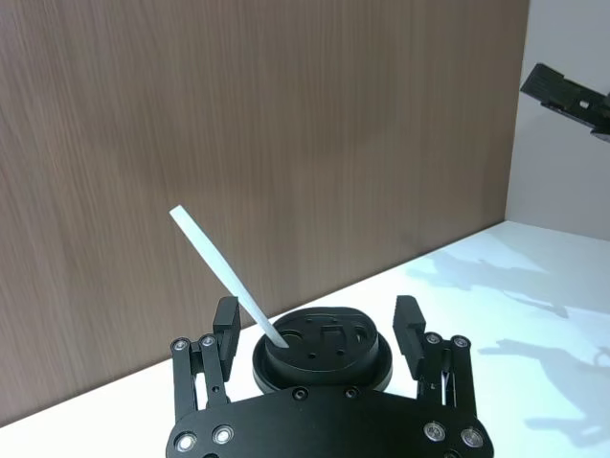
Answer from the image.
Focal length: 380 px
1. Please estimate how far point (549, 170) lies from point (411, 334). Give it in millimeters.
672 mm
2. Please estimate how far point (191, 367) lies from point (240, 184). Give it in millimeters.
271 mm
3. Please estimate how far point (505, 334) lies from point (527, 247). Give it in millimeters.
302 mm
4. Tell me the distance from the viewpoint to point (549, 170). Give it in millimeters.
678 mm
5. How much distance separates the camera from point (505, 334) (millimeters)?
413 mm
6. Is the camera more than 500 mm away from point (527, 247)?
yes
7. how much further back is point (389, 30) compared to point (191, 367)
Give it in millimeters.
315 mm
